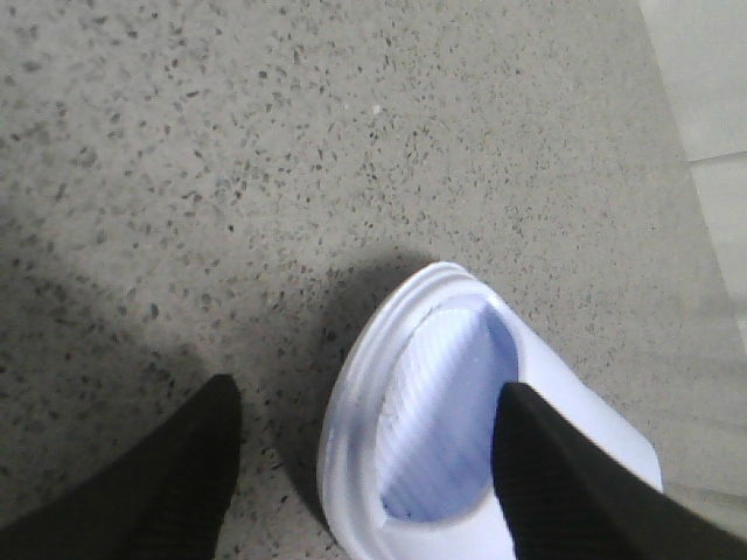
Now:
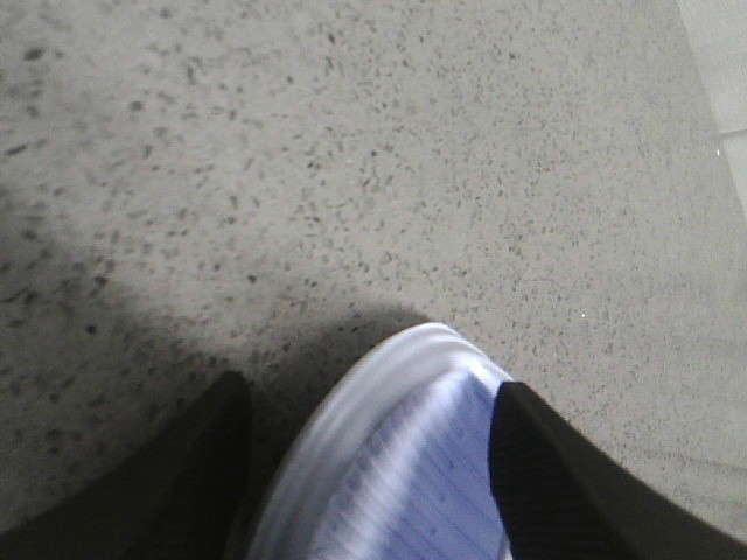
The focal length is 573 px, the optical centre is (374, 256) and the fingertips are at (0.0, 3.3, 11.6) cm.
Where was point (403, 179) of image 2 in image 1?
[434, 156]
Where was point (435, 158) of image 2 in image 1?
[459, 144]
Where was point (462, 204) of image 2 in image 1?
[478, 184]
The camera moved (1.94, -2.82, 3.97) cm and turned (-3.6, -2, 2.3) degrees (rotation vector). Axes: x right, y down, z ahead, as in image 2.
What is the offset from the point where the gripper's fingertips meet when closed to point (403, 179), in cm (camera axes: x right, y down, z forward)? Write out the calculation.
Same point in image 1: (434, 156)
Lens distortion: small
Corrected for the turn = (434, 156) rotated by (3.6, 2, -2.3) degrees = (450, 115)
Shift in y = 115 - 179 = -64 px
Pixels from centre = 115 - 256 = -141 px
Depth = (focal length · move down - pixels from centre · move ahead) / shift = (573 · (-2.82) - (-141) · 3.97) / (-64) = (-1615.86 - (-559.77)) / (-64) = -1056.09 / (-64) = 16.5 cm
Right of the camera = (x - centre x) · depth / focal length = (403 - 374) · 16.5 / 573 = 0.8 cm
Down from the camera = (y - centre y) · depth / focal length = (179 - 256) · 16.5 / 573 = -2.2 cm
From the fingertips = (right, down, depth) - fingertips = (0.8, -2.2, 16.5) - (0.0, 3.3, 11.6) = (0.8, -5.5, 4.9) cm
Would closing now pinch that exact spot? no
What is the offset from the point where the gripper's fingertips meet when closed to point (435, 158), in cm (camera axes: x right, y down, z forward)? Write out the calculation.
Same point in image 1: (459, 144)
Lens distortion: small
Corrected for the turn = (459, 144) rotated by (3.6, 2, -2.3) degrees = (476, 102)
Shift in y = 102 - 158 = -56 px
Pixels from centre = 102 - 256 = -154 px
Depth = (focal length · move down - pixels from centre · move ahead) / shift = (573 · (-2.82) - (-154) · 3.97) / (-56) = (-1615.86 - (-611.38)) / (-56) = -1004.48 / (-56) = 17.9 cm
Right of the camera = (x - centre x) · depth / focal length = (435 - 374) · 17.9 / 573 = 1.9 cm
Down from the camera = (y - centre y) · depth / focal length = (158 - 256) · 17.9 / 573 = -3.1 cm
From the fingertips = (right, down, depth) - fingertips = (1.9, -3.1, 17.9) - (0.0, 3.3, 11.6) = (1.9, -6.4, 6.3) cm
Would closing now pinch that exact spot? no
